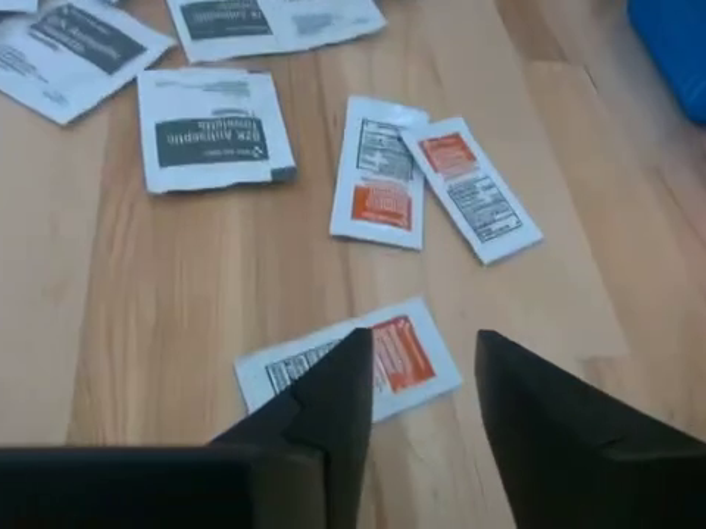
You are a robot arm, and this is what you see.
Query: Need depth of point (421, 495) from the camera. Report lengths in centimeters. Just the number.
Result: 13.1
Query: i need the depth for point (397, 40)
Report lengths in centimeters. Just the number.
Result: 21.8
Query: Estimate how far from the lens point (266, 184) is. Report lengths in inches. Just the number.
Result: 6.7
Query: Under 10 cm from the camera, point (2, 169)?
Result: no
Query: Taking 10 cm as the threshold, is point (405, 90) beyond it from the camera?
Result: yes
